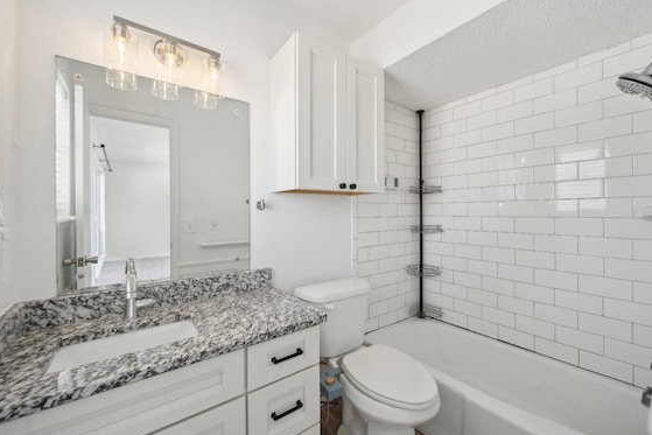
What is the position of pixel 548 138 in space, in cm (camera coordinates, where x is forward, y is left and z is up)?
(159, -137, 49)

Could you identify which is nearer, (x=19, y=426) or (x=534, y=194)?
(x=19, y=426)

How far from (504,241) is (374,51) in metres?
1.54

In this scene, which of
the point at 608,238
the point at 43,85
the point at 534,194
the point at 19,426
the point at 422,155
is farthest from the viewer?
the point at 422,155

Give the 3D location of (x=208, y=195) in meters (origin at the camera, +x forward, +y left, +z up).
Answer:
(1.46, 0.61, 0.12)

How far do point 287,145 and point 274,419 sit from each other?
1200 mm

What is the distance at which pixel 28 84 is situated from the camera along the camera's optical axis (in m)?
1.08

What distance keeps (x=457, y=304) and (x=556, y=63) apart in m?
1.72

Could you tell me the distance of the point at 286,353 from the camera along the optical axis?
1069 millimetres

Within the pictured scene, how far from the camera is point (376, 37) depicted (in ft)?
5.68

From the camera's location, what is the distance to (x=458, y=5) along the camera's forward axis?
128cm

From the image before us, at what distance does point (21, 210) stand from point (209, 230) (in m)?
0.65

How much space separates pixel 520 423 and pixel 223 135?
6.37 ft

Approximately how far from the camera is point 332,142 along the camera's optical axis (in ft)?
4.93

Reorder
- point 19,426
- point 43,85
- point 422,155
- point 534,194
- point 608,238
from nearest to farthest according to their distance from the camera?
point 19,426 < point 43,85 < point 608,238 < point 534,194 < point 422,155

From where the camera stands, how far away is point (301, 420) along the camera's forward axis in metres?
1.10

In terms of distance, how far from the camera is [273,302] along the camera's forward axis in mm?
1321

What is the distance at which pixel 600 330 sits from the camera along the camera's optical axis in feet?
4.70

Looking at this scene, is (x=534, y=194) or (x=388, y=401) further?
(x=534, y=194)

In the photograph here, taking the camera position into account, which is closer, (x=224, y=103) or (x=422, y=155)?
(x=224, y=103)

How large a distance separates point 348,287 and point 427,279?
1.00m

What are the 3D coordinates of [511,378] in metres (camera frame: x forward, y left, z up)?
(1.72, -1.19, -1.03)

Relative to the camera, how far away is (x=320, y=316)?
1159mm
